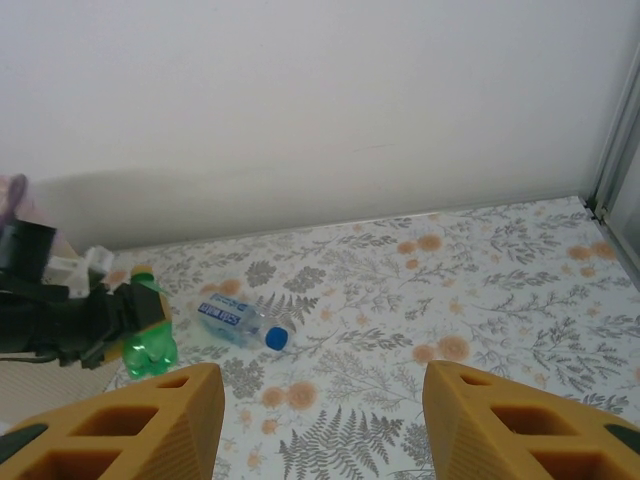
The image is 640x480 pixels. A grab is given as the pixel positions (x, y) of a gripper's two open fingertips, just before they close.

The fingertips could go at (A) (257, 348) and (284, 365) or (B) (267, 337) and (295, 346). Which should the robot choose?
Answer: B

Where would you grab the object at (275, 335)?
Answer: [[261, 361], [298, 328]]

